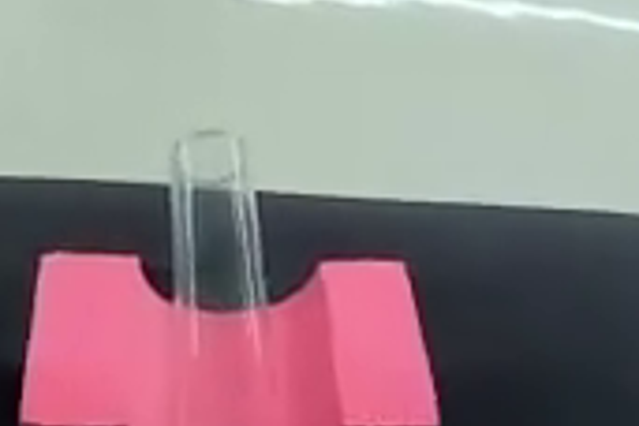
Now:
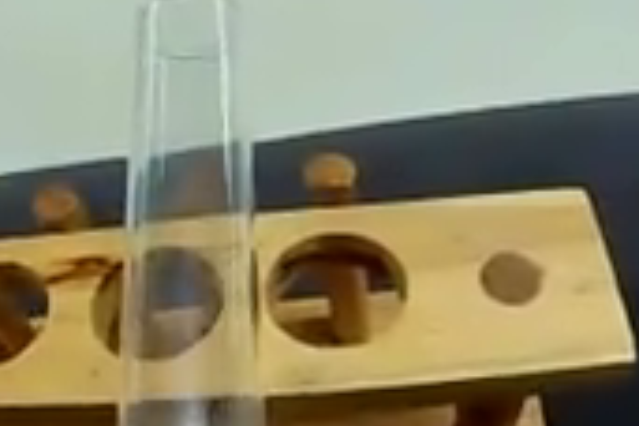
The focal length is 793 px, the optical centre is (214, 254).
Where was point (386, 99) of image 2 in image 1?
hidden
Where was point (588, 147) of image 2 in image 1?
out of view
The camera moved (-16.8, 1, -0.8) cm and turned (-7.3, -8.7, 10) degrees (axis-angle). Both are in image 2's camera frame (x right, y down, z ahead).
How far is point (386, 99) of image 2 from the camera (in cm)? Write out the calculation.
Match in image 1: hidden, so can't triangulate
Depth by eye ≈ 149.0 cm
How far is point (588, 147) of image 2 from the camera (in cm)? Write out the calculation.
Match in image 1: out of view, so can't triangulate
Depth by eye ≈ 24.1 cm
